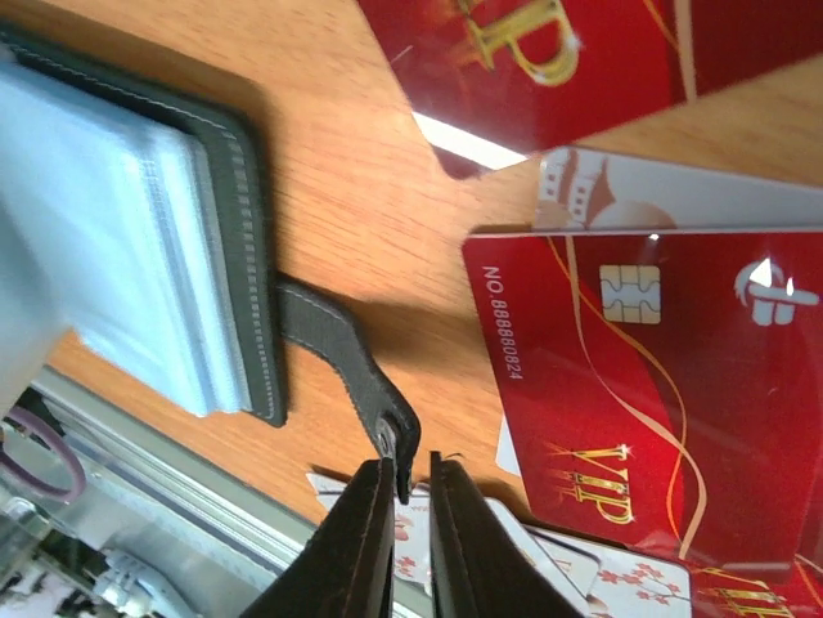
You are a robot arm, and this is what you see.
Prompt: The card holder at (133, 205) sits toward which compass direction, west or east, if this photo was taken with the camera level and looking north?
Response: west

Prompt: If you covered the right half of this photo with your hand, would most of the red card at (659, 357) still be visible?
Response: no

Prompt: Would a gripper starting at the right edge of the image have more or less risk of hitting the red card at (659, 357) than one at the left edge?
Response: more

